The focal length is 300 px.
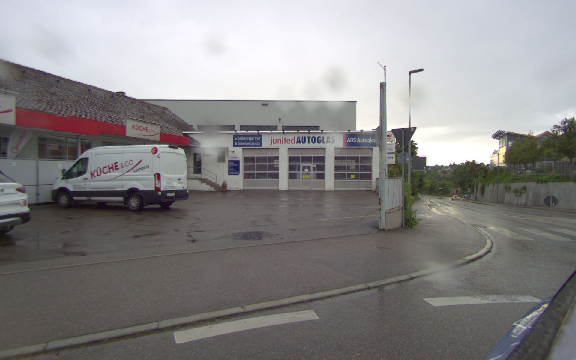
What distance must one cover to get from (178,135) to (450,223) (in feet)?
61.5

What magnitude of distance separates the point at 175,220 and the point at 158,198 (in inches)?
86.2

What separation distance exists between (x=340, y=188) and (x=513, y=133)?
178 feet

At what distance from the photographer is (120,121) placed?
19420 mm

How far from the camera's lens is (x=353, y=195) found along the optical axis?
20.2 meters

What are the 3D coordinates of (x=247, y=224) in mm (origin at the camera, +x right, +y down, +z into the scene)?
(-1047, 1320, 8504)

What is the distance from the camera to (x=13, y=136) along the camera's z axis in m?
11.6

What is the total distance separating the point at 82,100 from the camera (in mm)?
19056

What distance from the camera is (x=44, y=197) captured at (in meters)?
12.4

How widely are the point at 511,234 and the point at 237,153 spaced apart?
19569 millimetres

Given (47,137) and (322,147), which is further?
(322,147)

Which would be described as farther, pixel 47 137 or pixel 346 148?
pixel 346 148

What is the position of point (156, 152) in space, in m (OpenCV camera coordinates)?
(-4.65, -0.83, 10.88)

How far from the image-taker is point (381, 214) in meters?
8.29

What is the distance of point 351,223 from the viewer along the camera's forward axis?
8686 mm

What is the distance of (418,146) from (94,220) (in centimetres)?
7049

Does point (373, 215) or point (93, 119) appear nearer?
point (373, 215)

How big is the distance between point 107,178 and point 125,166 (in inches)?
36.3

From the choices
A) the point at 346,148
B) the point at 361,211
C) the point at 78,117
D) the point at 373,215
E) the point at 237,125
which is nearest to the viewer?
the point at 373,215

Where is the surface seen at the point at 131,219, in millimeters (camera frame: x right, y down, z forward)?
(-4770, 1294, 9301)

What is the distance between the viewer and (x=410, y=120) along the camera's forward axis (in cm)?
1719

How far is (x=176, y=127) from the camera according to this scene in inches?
1035

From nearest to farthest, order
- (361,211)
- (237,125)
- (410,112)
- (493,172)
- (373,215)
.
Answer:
(373,215)
(361,211)
(410,112)
(237,125)
(493,172)
